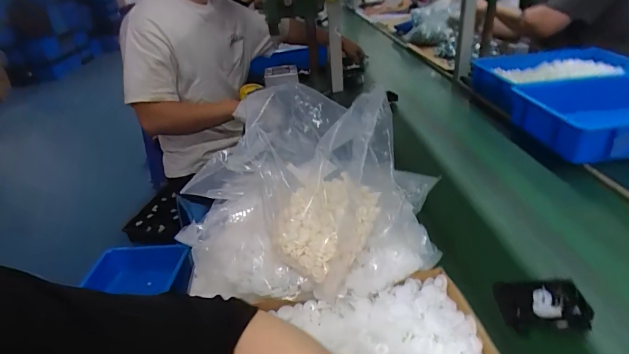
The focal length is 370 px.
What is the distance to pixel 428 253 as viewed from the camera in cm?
48.6

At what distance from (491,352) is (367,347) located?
12.8cm

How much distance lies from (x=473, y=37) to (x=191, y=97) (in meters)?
0.82

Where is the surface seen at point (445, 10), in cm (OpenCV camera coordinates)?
(45.8, -57.8, 130.1)

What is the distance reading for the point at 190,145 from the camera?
1039 millimetres

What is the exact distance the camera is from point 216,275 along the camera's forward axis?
0.50 metres

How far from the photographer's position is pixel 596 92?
821 millimetres

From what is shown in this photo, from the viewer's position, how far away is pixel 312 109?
0.55 metres

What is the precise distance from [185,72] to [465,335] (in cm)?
85.7

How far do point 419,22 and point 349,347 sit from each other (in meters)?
1.25

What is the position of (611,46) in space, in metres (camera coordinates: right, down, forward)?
(0.768, -0.337, 0.965)

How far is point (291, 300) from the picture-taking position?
46.5 centimetres

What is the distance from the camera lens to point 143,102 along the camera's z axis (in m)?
0.93

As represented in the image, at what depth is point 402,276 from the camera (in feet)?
1.51

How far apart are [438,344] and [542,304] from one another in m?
0.17

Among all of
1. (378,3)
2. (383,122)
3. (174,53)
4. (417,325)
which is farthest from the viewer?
(378,3)

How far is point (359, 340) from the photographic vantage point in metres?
0.41

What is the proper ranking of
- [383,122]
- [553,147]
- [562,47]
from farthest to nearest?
[562,47] → [553,147] → [383,122]

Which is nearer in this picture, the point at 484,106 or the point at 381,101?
the point at 381,101

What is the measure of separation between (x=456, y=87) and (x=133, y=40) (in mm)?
894

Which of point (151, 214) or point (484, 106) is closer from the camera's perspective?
point (484, 106)

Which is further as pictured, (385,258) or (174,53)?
(174,53)

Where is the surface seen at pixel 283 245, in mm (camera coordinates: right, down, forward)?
(-39, 85, 464)
